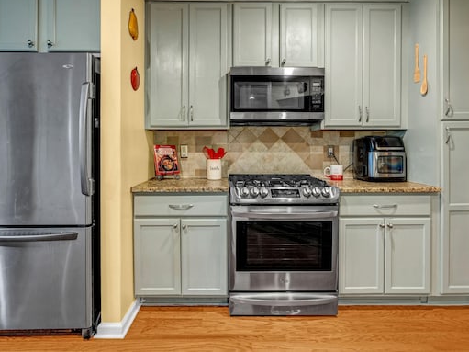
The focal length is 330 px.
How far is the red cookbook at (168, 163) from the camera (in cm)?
296.1
